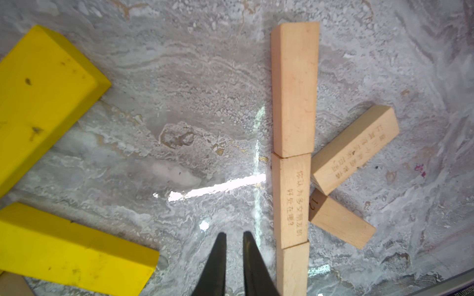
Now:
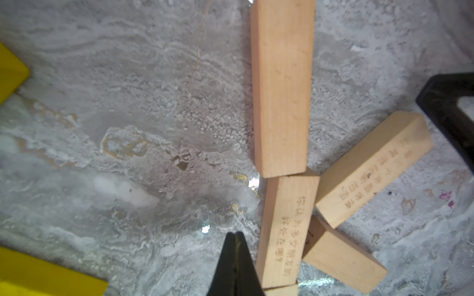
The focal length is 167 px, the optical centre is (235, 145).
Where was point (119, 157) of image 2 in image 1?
[172, 147]
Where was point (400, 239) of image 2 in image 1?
[386, 205]
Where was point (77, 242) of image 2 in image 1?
[137, 218]
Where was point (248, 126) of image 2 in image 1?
[269, 118]
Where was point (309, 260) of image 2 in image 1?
[316, 222]
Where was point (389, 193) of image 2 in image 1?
[376, 167]
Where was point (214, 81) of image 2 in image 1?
[244, 85]
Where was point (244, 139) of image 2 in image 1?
[266, 128]
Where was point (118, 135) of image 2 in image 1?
[172, 129]
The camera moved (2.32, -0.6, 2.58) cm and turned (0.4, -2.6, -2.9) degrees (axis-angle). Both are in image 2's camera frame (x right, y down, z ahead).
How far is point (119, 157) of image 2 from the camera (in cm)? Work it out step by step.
Same point in image 1: (172, 147)
Lens distortion: small
Without the rotation = (172, 147) rotated by (-0.4, 2.6, 2.9) degrees = (180, 145)
Disparity in x = 180 - 119 = 61 px
Pixels from centre = 180 - 235 = -55 px
Depth = (focal length × move right - pixels from centre × move ahead) / disparity = (167 × 2.32 - (-55) × 2.58) / 61 = (387.44 - (-141.9)) / 61 = 529.34 / 61 = 8.7 cm
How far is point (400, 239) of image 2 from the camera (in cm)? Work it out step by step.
Same point in image 1: (386, 205)
Lens distortion: small, but non-square pixels can throw off triangulation
Depth ≈ 13.8 cm
